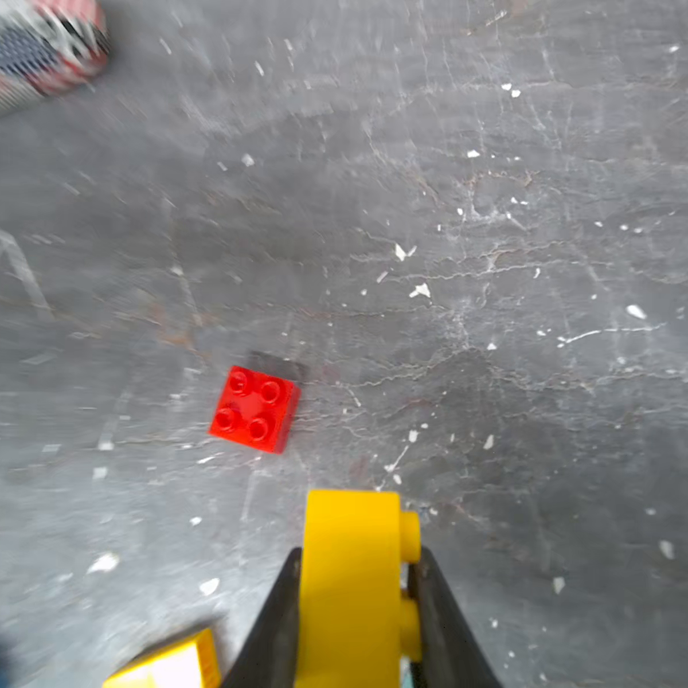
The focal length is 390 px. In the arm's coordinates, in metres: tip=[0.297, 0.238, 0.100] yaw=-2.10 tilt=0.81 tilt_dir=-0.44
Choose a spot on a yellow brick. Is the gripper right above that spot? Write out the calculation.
Yellow brick: at (347, 595)
Where the gripper would land: (367, 564)
Offset right in the image: about -0.002 m
Offset up in the image: about -0.002 m
Image right, in the arm's axes = (cos(yaw), sin(yaw)) = (cos(-2.10), sin(-2.10)) = (-0.505, -0.863)
Image up, in the arm's axes = (-sin(yaw), cos(yaw)) = (0.863, -0.505)
Move = offset right * image right + offset up * image up = -0.002 * (-0.505, -0.863) + (-0.002) * (0.863, -0.505) = (-0.001, 0.003) m
Target = tip + move = (0.297, 0.238) + (-0.001, 0.003) = (0.296, 0.241) m
Length of the move = sqrt((-0.001)^2 + 0.003^2) = 0.003 m
Lined up (within 0.02 m)? 0.003 < 0.02, so yes
